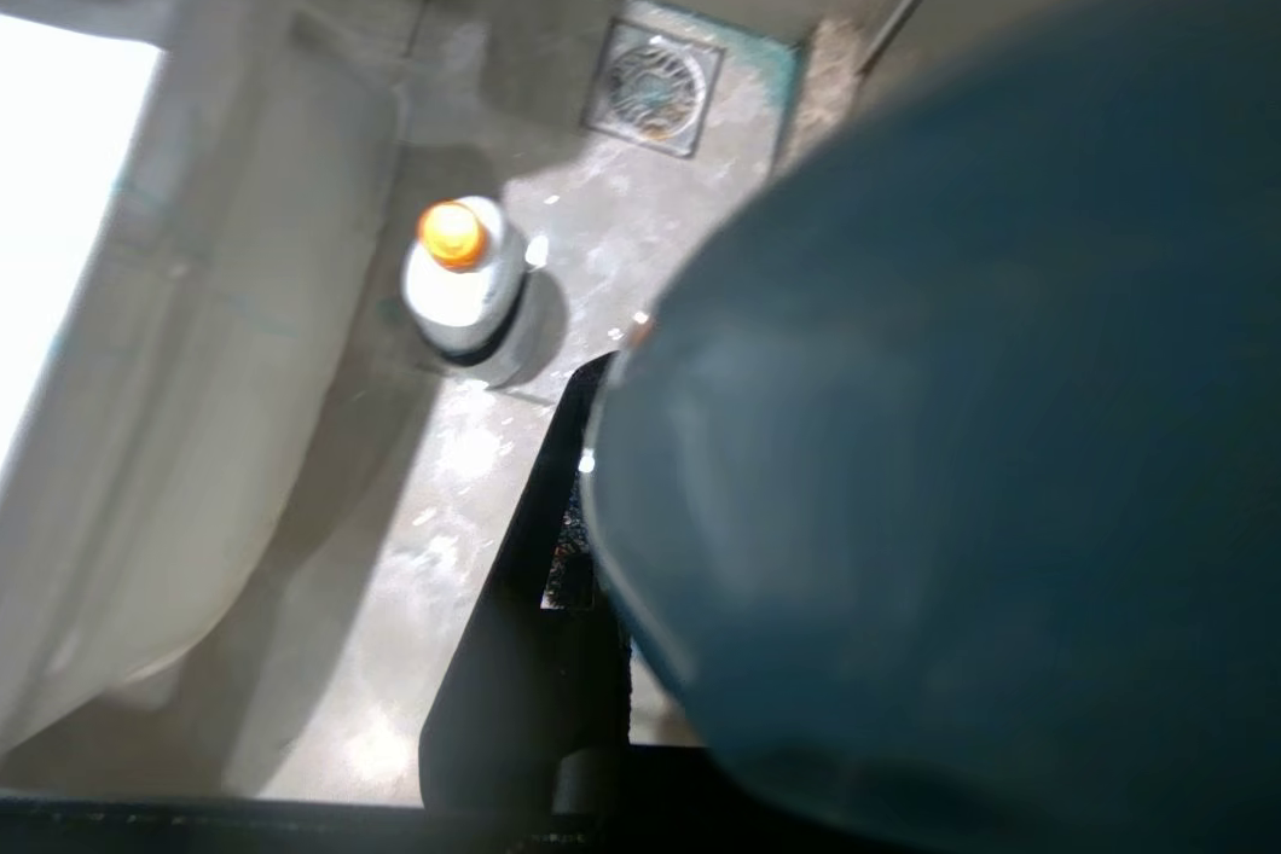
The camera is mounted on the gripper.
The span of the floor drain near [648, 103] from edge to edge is 9.9cm.
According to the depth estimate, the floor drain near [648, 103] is 65.3cm from the camera.
